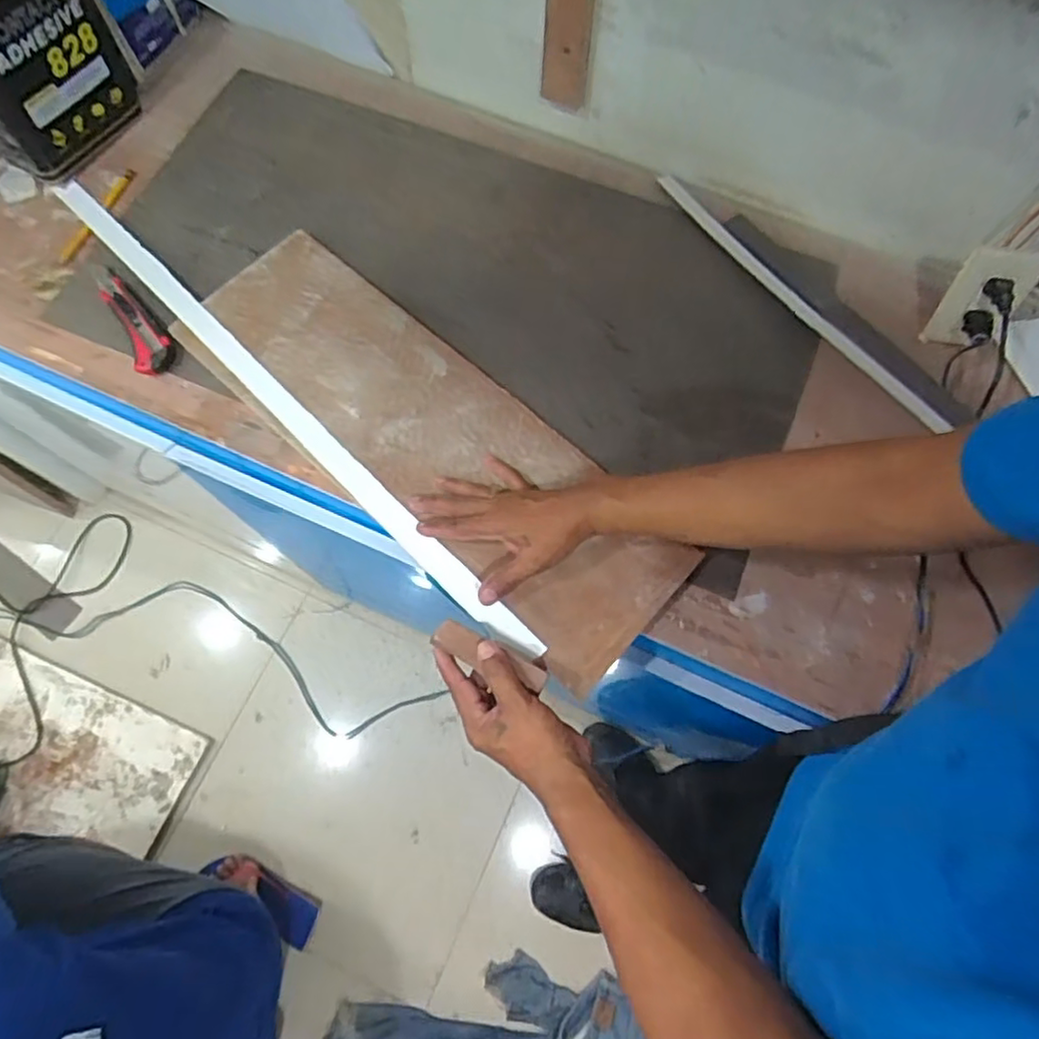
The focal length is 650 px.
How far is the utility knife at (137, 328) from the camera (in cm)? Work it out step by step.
Edge pixels: (107, 267), (158, 375)
Actual size across the view ≈ 13.8 cm
Size in pixels = √((158 − 107)² + (375 − 267)²) = 119 px
Depth = focal length × actual size ÷ size in pixels = 650 × 13.8 ÷ 119 = 75.4 cm
